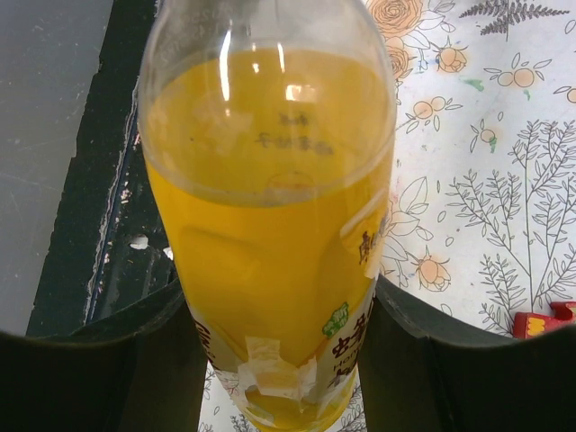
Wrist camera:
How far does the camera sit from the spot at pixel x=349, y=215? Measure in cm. 6.3 centimetres
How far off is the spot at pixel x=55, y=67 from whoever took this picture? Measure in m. 0.337 metres
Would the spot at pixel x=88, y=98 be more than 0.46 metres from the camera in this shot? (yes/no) no
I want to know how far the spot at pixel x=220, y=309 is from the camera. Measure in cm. 7.4 centimetres
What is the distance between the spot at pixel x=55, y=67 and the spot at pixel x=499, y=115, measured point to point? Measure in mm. 384 millimetres
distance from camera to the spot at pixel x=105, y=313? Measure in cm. 26.4 centimetres
